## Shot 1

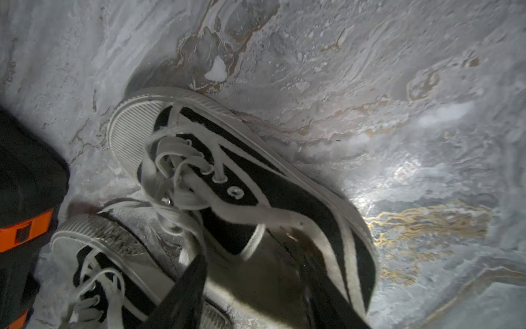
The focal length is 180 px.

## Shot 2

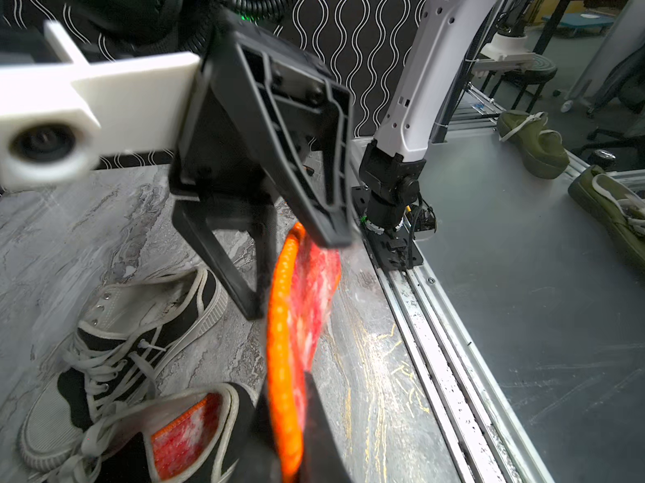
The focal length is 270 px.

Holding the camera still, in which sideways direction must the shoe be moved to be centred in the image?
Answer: right
